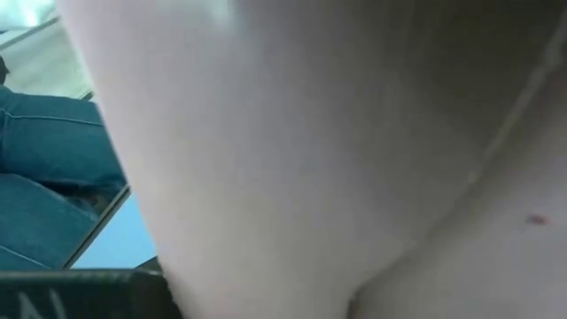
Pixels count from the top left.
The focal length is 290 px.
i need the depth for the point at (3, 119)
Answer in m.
0.563
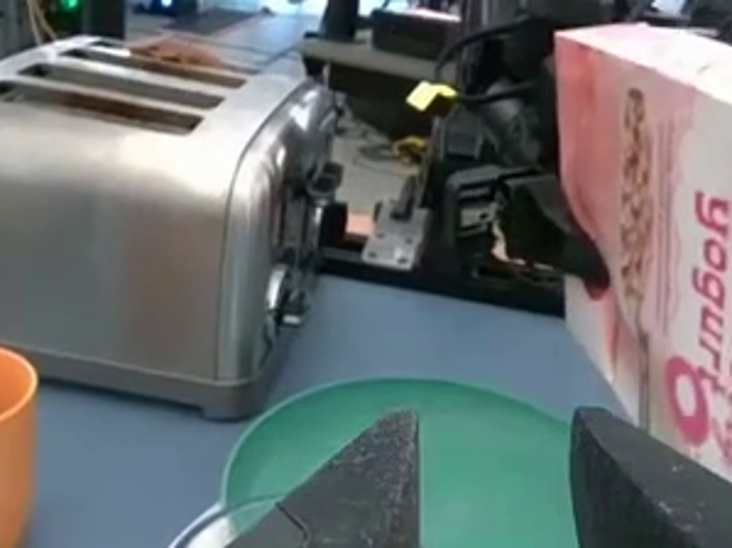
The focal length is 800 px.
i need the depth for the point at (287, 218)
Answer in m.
0.571
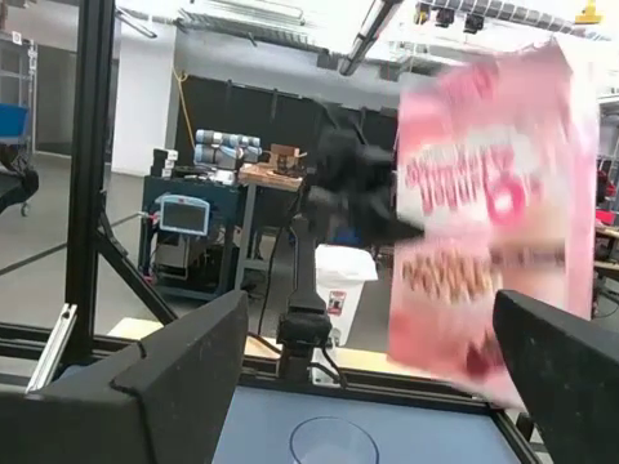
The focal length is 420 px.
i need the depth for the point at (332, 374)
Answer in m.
0.733
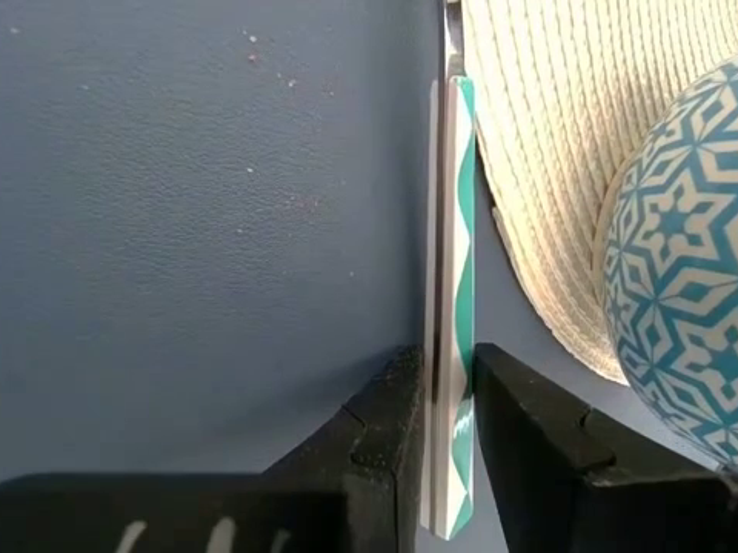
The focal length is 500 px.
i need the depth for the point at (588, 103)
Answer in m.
0.119
